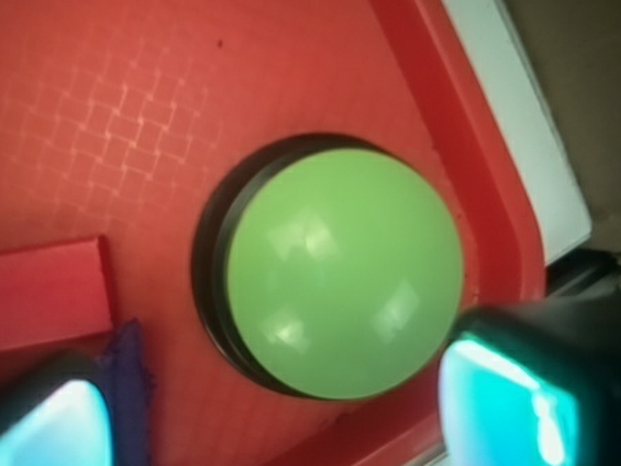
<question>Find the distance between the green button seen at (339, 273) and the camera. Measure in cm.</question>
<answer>12.5</answer>
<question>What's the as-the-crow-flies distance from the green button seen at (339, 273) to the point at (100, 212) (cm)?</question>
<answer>7.7</answer>
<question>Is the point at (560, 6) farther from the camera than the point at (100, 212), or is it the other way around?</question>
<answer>point at (560, 6)</answer>
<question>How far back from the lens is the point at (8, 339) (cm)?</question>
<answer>12.3</answer>
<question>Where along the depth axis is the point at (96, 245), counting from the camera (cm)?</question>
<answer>12.7</answer>
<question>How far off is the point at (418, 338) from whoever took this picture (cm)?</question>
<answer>13.4</answer>
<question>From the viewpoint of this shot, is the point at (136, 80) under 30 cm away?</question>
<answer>yes</answer>
